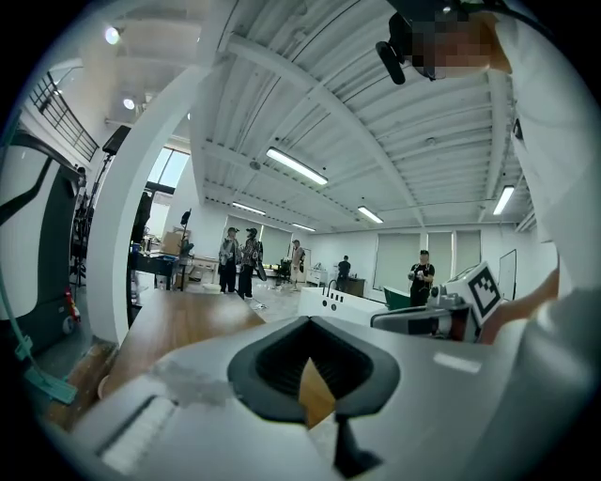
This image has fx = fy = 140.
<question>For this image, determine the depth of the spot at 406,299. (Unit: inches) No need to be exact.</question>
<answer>131 in</answer>
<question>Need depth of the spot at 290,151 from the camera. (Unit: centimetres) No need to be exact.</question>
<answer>223 cm</answer>
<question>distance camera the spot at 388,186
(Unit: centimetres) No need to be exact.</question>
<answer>270 cm</answer>
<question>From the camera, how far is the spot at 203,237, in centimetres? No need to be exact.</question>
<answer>489 cm</answer>
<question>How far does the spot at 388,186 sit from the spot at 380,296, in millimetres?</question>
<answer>3326 mm</answer>
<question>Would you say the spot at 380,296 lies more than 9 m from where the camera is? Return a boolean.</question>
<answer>false</answer>
